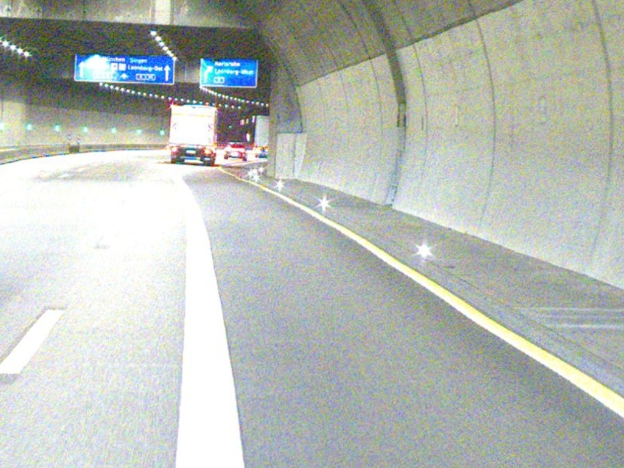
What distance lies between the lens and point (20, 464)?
11781mm

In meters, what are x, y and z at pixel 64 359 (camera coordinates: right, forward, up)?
(-1.57, 17.09, -0.79)

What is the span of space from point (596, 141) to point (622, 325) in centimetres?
1041

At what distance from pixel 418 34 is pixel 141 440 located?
124 ft

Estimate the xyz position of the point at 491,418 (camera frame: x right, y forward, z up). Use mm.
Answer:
(921, 13893, -938)

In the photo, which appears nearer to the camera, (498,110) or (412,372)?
(412,372)

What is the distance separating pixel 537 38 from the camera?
111ft

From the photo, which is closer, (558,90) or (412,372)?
(412,372)

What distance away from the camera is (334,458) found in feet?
40.1

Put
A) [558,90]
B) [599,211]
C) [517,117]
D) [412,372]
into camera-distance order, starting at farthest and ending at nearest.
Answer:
[517,117]
[558,90]
[599,211]
[412,372]

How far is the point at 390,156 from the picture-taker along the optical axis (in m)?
61.1

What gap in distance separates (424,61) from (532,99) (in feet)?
51.1

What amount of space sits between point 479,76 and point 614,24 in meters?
14.0

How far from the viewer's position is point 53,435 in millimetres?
12985

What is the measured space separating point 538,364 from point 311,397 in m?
2.64

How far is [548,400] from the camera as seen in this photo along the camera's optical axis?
14.7 m

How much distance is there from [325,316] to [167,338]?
2.30m

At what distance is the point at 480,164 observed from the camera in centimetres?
4134

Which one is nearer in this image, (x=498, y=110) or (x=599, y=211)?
(x=599, y=211)

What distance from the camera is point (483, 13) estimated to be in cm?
3884

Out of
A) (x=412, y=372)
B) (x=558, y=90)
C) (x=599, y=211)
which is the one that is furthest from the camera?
(x=558, y=90)

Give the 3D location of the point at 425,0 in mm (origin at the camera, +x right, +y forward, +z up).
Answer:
(1953, 46316, 3976)

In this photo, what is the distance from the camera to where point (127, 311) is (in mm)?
21458
